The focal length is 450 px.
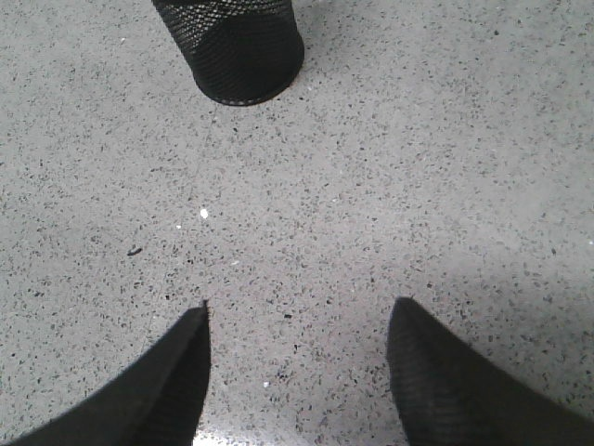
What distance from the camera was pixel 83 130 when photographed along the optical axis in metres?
0.33

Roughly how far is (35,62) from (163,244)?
20.3cm

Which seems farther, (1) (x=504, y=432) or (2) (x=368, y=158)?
(2) (x=368, y=158)

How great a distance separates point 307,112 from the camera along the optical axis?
0.982ft

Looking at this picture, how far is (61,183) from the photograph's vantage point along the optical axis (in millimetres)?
311

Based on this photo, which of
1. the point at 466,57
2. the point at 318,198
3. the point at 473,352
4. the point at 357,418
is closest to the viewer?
the point at 473,352

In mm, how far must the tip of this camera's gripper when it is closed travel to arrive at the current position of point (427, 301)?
140

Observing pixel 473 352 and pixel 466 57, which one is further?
pixel 466 57

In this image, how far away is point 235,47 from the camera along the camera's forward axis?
26.6 cm

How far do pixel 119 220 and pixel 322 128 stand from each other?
5.62 inches

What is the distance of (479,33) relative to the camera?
0.982 ft

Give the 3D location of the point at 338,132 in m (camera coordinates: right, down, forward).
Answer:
(0.024, -0.052, 0.290)

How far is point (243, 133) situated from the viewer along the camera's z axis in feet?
0.99

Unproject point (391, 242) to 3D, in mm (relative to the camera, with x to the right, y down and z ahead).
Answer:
(51, 17, 256)

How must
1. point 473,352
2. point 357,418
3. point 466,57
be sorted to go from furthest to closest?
point 466,57 → point 357,418 → point 473,352

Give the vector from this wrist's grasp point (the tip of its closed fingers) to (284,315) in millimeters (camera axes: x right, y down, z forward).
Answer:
(-10, 24, 133)

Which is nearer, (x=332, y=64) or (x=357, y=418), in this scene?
(x=357, y=418)

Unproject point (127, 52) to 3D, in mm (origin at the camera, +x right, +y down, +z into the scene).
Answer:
(-131, -122, 348)

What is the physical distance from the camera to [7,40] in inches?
14.86

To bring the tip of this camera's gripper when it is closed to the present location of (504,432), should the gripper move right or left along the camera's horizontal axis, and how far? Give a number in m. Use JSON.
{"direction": "right", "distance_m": 0.026}

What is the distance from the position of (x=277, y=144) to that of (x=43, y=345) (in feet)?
0.60

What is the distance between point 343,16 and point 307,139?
0.10 metres

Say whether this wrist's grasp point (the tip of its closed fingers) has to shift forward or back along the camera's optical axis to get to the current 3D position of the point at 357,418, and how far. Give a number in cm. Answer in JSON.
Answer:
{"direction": "forward", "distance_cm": 10.7}

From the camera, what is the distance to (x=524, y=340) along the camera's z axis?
0.23 metres

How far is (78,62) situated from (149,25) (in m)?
0.06

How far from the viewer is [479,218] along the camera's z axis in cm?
25.2

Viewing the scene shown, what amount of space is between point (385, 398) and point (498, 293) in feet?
0.26
